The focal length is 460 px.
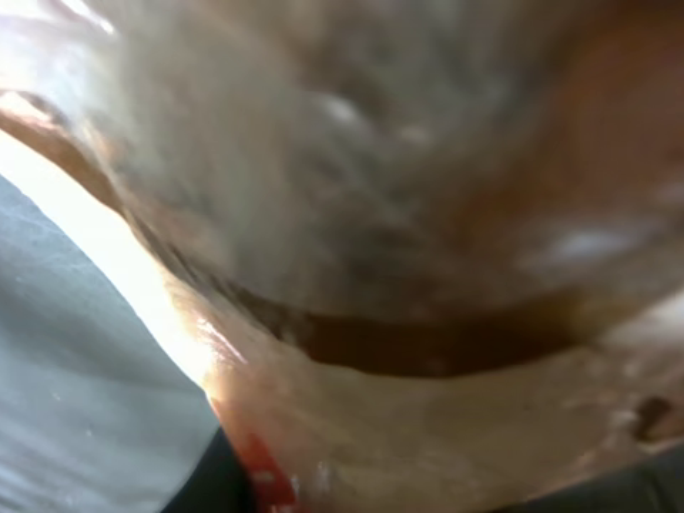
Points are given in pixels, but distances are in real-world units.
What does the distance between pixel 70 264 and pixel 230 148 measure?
3.8cm

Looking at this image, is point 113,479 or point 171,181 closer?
point 171,181

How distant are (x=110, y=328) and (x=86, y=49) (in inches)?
2.06

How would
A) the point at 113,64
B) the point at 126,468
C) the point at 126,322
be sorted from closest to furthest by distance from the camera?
the point at 113,64
the point at 126,322
the point at 126,468

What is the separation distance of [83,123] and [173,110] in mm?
15

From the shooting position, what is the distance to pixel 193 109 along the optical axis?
0.219ft

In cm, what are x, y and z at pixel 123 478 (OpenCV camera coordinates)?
(-6.3, 6.3, 12.7)

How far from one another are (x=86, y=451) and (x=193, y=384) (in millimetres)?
49

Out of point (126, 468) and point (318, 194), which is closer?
point (318, 194)

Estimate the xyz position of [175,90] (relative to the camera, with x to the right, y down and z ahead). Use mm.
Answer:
(-24, -24, 65)

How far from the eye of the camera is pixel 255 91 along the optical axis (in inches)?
2.54

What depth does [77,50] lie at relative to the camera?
62 millimetres

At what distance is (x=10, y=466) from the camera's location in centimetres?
12.8

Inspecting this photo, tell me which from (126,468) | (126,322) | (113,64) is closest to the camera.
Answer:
(113,64)

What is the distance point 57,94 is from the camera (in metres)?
0.066

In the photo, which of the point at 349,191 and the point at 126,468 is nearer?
the point at 349,191

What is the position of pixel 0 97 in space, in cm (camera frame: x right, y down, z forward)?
(-5.1, -2.4, 6.6)

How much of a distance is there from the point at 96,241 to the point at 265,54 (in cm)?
4.5

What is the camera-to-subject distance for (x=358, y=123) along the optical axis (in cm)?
6.6

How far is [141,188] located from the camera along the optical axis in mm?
74

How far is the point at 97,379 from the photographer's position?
10.0 centimetres

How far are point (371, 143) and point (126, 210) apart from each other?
4.2cm

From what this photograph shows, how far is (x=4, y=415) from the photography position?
111 millimetres
